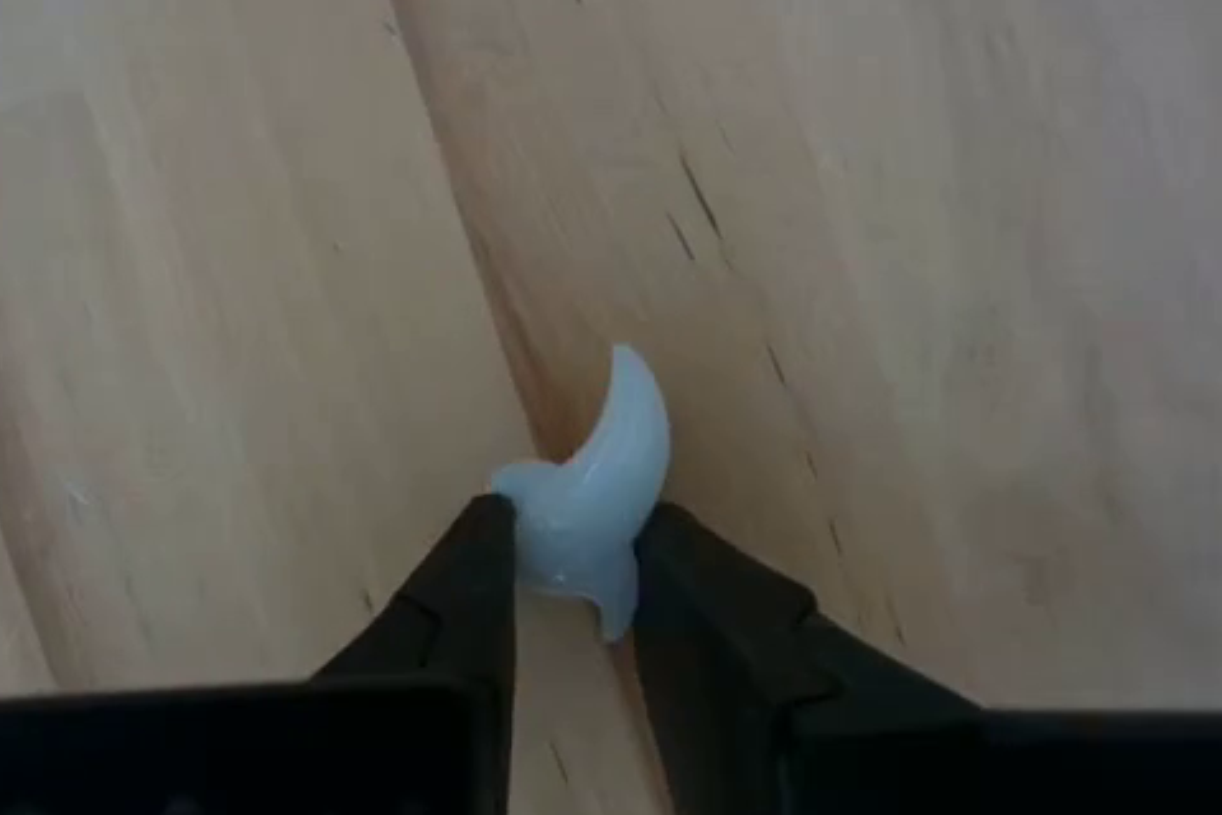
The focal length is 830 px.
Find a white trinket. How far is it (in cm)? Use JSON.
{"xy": [589, 490], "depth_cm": 9.6}
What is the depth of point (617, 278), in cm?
9.9
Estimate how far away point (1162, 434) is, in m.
0.09
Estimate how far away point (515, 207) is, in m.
0.10
